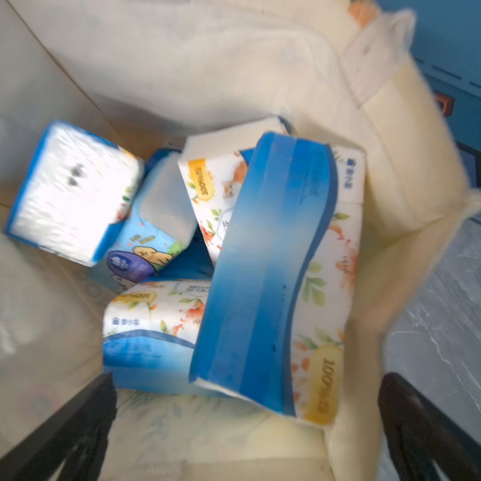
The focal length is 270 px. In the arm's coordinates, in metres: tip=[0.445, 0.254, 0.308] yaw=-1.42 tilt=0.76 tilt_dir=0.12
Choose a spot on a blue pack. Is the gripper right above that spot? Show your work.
Blue pack: pixel (267, 271)
Spot straight below the gripper: (249, 383)
Offset right in the picture ≈ 0.009 m
Offset up in the picture ≈ 0.043 m
Picture right, in the arm's axes = (cos(yaw), sin(yaw)) = (cos(-1.42), sin(-1.42)) = (0.150, -0.989)
Picture up, in the arm's axes = (-sin(yaw), cos(yaw)) = (0.989, 0.150)
Move = offset right × picture right + offset up × picture up = 0.009 × (0.150, -0.989) + 0.043 × (0.989, 0.150) = (0.044, -0.002) m
New position = tip + move = (0.445, 0.254) + (0.044, -0.002) = (0.489, 0.252) m
Length of the move = √(0.044² + (-0.002)²) = 0.044 m
Lined up (within 0.02 m)? 0.044 ≥ 0.02, so no
